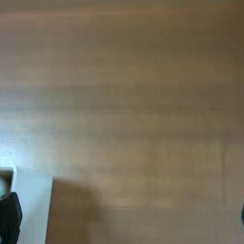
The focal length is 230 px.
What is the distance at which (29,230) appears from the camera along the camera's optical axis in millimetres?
294

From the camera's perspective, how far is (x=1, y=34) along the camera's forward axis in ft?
1.590

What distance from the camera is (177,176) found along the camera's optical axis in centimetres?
33.9

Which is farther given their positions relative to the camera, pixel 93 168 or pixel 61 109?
pixel 61 109

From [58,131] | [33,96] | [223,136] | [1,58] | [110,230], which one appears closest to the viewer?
[110,230]

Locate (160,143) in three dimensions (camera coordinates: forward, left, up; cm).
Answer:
(36.0, -6.2, -3.4)

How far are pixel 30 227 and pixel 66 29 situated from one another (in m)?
0.358

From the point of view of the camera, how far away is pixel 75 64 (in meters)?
0.434

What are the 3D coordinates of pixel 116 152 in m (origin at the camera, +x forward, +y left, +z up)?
(0.365, 0.007, -0.047)

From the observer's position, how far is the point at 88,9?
476 millimetres

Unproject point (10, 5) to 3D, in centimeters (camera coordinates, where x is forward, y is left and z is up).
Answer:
(50.7, 23.8, 25.0)

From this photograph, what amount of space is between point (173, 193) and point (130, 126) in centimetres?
12.3

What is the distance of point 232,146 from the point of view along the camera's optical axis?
13.46 inches

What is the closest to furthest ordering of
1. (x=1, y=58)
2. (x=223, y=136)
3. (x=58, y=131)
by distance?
(x=223, y=136) → (x=58, y=131) → (x=1, y=58)

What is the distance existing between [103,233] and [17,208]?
26.3 centimetres

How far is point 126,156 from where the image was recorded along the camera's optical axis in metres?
0.361

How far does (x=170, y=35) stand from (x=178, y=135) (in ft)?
0.646

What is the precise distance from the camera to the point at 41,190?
329 millimetres

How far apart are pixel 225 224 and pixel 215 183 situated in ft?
0.183

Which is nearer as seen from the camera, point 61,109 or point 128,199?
point 128,199

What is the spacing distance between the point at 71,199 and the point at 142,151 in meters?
0.127

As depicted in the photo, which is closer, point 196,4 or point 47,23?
point 196,4

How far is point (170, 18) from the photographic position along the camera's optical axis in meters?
0.442
